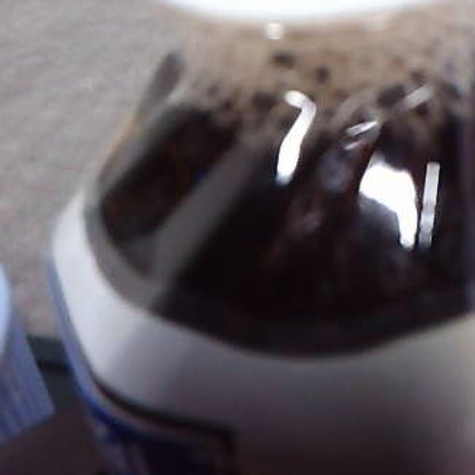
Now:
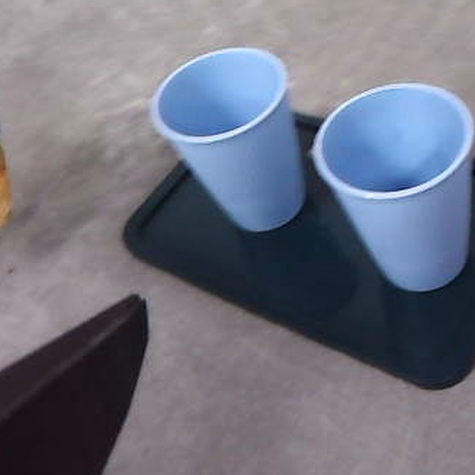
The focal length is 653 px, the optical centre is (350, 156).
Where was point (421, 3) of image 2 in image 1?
[105, 104]
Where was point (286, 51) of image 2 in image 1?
out of view
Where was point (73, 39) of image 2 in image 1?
out of view
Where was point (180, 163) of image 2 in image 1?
out of view
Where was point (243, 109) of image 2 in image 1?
out of view
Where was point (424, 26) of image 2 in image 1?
[104, 135]
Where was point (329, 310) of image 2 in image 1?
out of view
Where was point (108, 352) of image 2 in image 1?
on the gripper
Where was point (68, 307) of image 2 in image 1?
out of view
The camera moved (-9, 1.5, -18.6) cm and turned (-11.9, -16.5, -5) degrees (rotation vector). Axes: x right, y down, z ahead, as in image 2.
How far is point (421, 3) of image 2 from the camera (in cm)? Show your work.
In image 1: (105, 104)
Lens distortion: small
Corrected for the turn = (105, 104) rotated by (11.9, 16.5, 5) degrees = (310, -43)
Parallax in x = 310 − 421 = -111 px
Pixels from centre = 310 − 350 = -40 px
Depth = (focal length × move right − pixels from centre × move ahead) / parallax = (653 × (-9) − (-40) × (-18.6)) / (-111) = (-5877 − 744) / (-111) = -6621 / (-111) = 59.6 cm
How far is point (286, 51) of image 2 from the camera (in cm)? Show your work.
In image 1: out of view, so can't triangulate
Depth ≈ 58.9 cm
